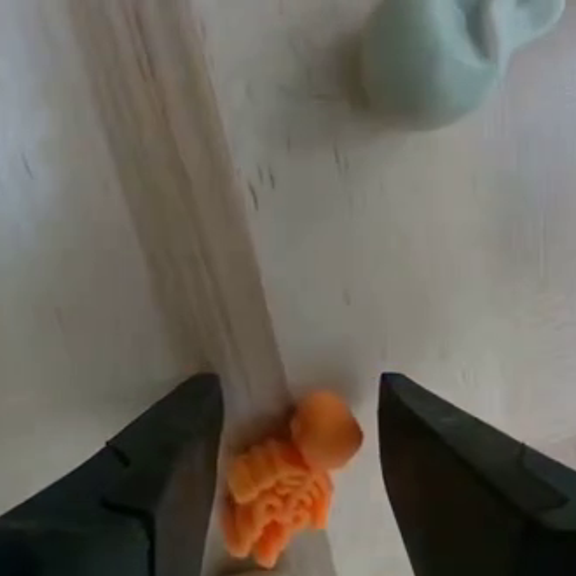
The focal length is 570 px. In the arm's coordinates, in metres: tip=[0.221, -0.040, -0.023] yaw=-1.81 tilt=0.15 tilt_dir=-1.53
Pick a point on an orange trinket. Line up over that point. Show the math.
Orange trinket: pixel (294, 480)
Going straight down, the gripper lands at: (310, 405)
Gap right in the picture ≈ -0.006 m
Gap up in the picture ≈ -0.006 m
Picture right, in the arm's axes = (cos(yaw), sin(yaw)) = (cos(-1.81), sin(-1.81)) = (-0.237, -0.972)
Picture up, in the arm's axes = (-sin(yaw), cos(yaw)) = (0.972, -0.237)
Move = gap right * picture right + gap up * picture up = -0.006 * (-0.237, -0.972) + (-0.006) * (0.972, -0.237) = (-0.004, 0.007) m
Target = tip + move = (0.221, -0.040) + (-0.004, 0.007) = (0.217, -0.033) m
Distance to move = sqrt((-0.004)^2 + 0.007^2) = 0.008 m
Already lined up (within 0.02 m)? 0.008 < 0.02, so yes
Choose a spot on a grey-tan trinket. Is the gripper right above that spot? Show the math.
Grey-tan trinket: pixel (451, 58)
Going straight down, the gripper lands at: (310, 405)
Gap right in the picture ≈ 0.013 m
Gap up in the picture ≈ 0.061 m
Picture right, in the arm's axes = (cos(yaw), sin(yaw)) = (cos(-1.81), sin(-1.81)) = (-0.237, -0.972)
Picture up, in the arm's axes = (-sin(yaw), cos(yaw)) = (0.972, -0.237)
Move = gap right * picture right + gap up * picture up = 0.013 * (-0.237, -0.972) + 0.061 * (0.972, -0.237) = (0.056, -0.027) m
Target = tip + move = (0.221, -0.040) + (0.056, -0.027) = (0.277, -0.067) m
Distance to move = sqrt(0.056^2 + (-0.027)^2) = 0.062 m
Lined up (within 0.02 m)? 0.062 >= 0.02, so no
